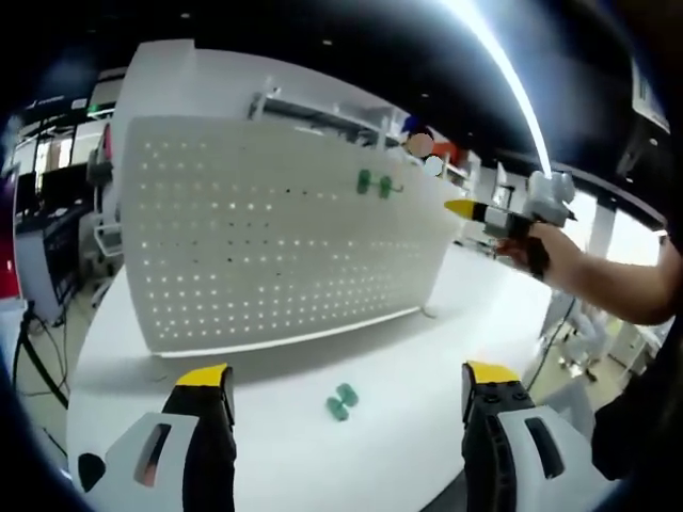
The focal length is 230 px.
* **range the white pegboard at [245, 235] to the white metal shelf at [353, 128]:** 2.83 m
